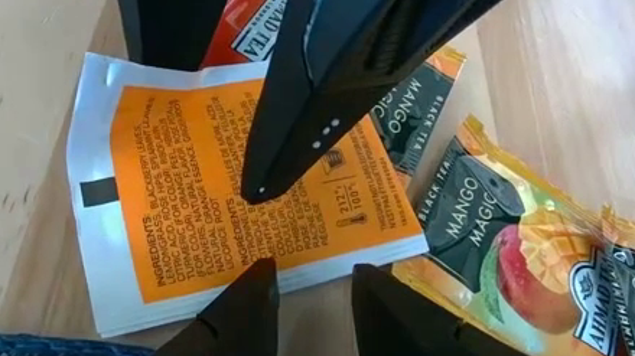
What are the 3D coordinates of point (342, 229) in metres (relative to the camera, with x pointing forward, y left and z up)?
(0.121, -0.006, -0.013)

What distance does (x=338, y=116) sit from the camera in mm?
88

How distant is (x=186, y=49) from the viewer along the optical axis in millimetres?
117

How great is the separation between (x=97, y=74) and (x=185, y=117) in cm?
2.5

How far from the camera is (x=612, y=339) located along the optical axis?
134 mm

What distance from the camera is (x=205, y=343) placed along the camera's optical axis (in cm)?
6.5

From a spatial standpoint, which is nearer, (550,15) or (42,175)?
(42,175)

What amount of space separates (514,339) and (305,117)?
8.5 centimetres

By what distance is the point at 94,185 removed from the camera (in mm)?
104

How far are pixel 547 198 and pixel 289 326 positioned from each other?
0.314ft

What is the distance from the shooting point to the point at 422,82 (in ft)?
0.515

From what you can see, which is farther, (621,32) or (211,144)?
(621,32)

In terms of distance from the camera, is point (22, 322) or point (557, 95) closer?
point (22, 322)

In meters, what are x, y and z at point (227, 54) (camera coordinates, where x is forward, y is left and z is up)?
(0.134, 0.026, 0.036)

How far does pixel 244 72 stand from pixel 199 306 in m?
0.067

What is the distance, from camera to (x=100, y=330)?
0.296 feet

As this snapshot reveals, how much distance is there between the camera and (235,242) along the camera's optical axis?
4.30 inches

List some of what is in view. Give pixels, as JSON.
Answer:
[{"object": "white-and-orange sachet", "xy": [241, 196]}]
